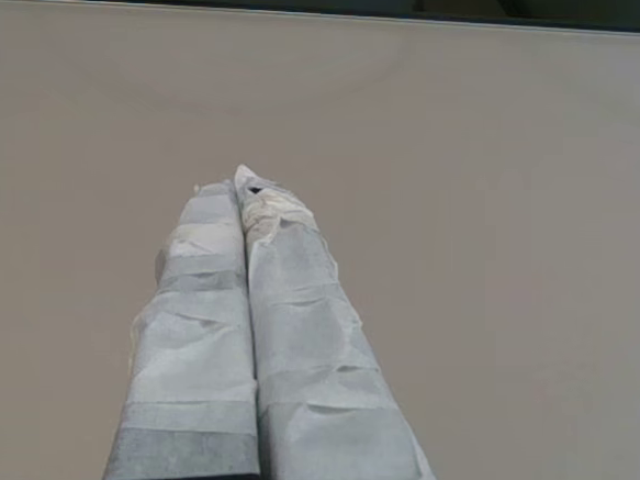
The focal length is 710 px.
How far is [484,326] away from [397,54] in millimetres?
161

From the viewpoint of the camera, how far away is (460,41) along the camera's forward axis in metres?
0.392

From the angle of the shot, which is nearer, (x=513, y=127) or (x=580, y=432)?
(x=580, y=432)

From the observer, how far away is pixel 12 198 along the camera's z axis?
0.283m

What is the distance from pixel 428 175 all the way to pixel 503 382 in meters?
0.100

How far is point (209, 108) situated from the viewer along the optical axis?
0.333 metres

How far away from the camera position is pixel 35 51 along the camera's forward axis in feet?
1.114

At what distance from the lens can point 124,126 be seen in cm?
31.8

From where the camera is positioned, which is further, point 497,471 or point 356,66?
point 356,66

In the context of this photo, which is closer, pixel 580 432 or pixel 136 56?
pixel 580 432

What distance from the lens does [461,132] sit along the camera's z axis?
0.349 m

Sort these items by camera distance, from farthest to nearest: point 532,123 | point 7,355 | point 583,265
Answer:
1. point 532,123
2. point 583,265
3. point 7,355

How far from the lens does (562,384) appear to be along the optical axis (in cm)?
27.4

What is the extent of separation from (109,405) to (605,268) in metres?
0.205

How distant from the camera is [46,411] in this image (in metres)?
0.231

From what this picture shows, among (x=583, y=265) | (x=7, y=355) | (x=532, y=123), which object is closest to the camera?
(x=7, y=355)

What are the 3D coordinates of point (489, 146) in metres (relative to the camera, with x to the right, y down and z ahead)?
(0.076, -0.043, 0.346)

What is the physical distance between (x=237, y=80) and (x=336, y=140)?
0.194 ft

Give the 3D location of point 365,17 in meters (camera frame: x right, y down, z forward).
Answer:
(0.023, -0.121, 0.393)

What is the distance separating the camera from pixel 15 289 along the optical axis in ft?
0.843

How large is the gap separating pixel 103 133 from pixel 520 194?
187mm

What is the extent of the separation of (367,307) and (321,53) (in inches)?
5.98

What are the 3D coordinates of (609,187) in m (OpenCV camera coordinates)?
(0.125, -0.023, 0.342)
